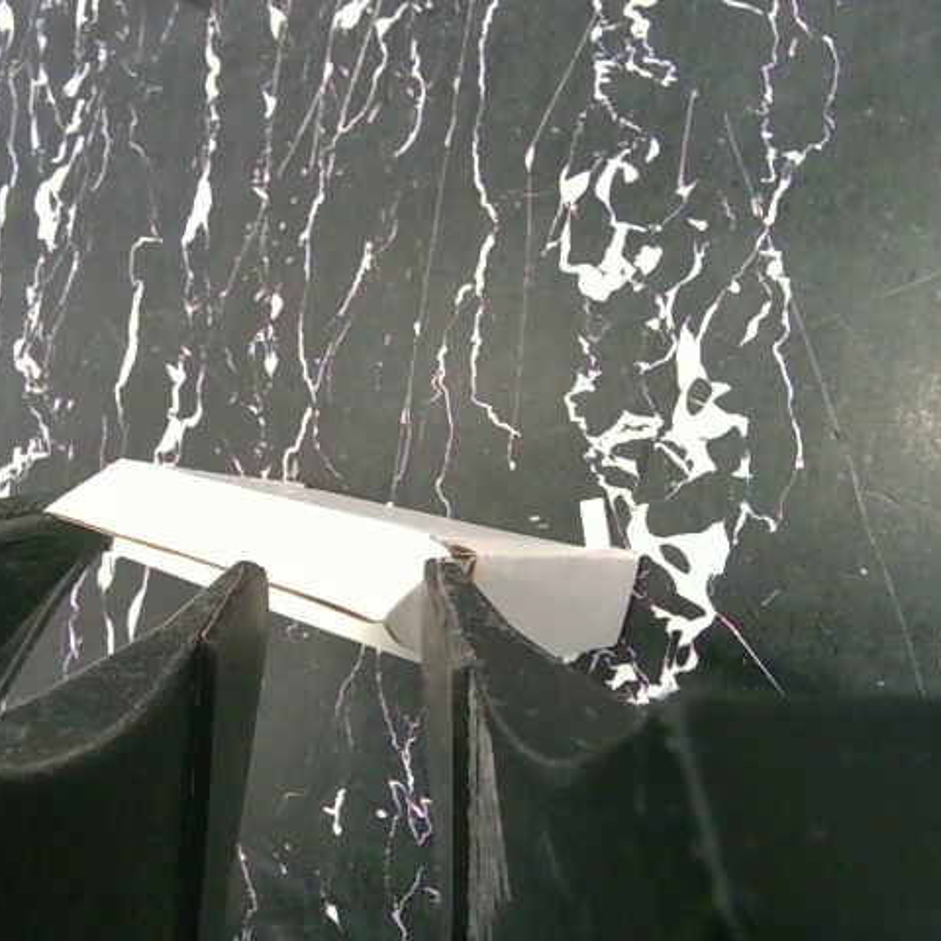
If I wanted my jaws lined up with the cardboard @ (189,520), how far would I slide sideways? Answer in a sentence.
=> For the fingers to line up with the cardboard, the hand should shift 4.1 cm to the left.
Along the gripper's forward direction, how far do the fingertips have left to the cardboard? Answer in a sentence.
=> Along the tool axis, the cardboard sits beyond the tool tip by 4.8 cm.
